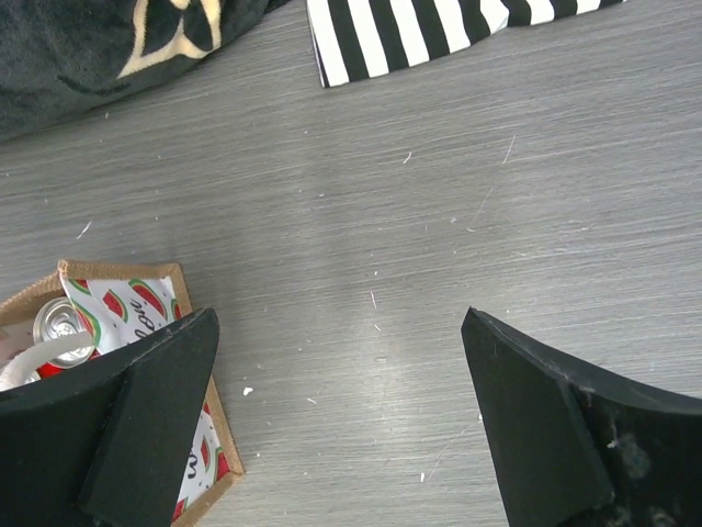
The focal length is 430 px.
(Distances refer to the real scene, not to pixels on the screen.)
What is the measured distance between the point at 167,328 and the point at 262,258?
0.996 feet

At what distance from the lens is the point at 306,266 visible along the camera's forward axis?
41.5cm

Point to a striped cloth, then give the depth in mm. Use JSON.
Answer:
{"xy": [439, 33], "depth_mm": 392}

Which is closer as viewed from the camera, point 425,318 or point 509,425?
point 509,425

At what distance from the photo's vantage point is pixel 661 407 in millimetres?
64

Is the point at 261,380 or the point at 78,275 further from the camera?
the point at 261,380

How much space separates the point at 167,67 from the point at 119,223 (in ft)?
0.539

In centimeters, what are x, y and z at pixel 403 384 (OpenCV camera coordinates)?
(5.4, 10.8, 40.1)

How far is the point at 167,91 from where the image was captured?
1.438 ft

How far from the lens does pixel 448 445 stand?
0.394 metres

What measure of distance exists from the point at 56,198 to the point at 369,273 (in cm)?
34.3

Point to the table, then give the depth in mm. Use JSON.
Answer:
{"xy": [461, 220], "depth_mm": 396}

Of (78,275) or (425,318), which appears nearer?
(78,275)

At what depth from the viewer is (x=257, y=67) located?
42.5 centimetres

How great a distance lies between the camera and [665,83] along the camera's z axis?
0.373 m

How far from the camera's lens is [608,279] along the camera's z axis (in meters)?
0.377

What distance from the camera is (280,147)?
0.421 meters

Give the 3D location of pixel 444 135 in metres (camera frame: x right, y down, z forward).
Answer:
(0.093, -0.123, 0.399)

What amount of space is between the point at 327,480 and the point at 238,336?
16.2 cm
